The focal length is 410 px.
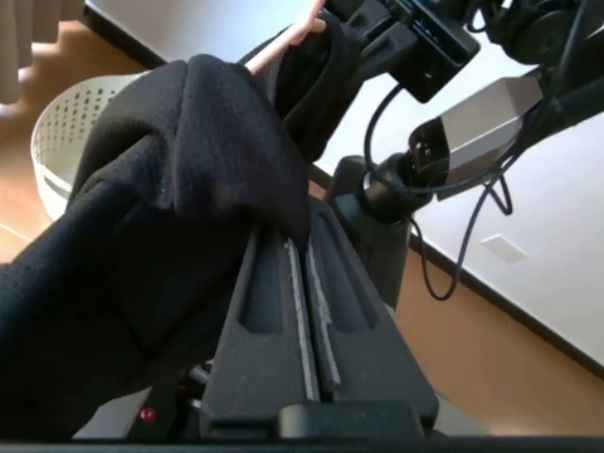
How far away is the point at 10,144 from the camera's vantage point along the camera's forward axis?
119.9cm

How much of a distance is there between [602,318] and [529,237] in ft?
2.123

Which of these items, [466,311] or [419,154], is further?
[466,311]

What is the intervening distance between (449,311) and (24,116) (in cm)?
193.3

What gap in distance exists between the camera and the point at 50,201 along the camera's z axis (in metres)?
1.023

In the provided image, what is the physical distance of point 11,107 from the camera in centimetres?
124.3

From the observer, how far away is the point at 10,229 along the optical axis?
43.49 inches

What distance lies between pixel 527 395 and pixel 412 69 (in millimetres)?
2183

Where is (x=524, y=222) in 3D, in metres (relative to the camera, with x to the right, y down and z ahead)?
(0.896, -0.018, 1.744)

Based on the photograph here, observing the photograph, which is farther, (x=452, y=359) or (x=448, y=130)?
(x=452, y=359)

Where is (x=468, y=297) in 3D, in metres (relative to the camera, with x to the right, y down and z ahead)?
(0.826, 0.357, 2.123)

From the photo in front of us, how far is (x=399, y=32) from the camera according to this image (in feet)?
1.105

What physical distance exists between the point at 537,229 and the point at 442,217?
36.7 centimetres

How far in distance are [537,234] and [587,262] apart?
0.799 feet

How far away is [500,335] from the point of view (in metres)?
2.136

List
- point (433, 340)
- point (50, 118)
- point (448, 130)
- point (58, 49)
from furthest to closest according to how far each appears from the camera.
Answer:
point (433, 340) > point (58, 49) > point (50, 118) > point (448, 130)

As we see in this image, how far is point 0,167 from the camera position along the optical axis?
1.155 meters

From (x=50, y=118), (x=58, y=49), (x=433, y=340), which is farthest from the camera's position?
(x=433, y=340)

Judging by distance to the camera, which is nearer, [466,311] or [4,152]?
[4,152]

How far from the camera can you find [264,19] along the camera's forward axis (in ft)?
4.453

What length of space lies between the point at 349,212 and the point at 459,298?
5.469ft

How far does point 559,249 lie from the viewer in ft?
5.925

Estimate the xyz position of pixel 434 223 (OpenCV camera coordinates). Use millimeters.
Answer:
(588, -14, 1894)
